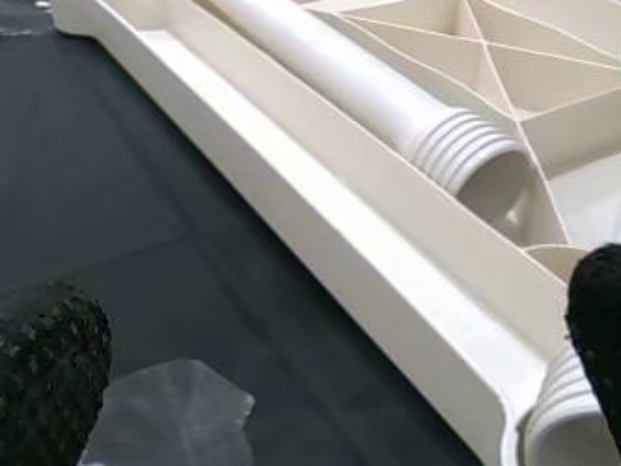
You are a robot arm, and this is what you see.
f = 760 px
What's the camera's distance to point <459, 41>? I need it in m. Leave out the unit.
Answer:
0.443
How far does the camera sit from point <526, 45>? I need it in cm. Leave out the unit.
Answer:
47.8
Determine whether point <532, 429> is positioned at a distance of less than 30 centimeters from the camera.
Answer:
yes
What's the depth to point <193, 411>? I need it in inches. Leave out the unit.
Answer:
10.5
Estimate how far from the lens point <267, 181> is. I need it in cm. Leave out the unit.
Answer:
33.4
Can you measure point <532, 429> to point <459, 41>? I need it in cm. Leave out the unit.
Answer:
30.4
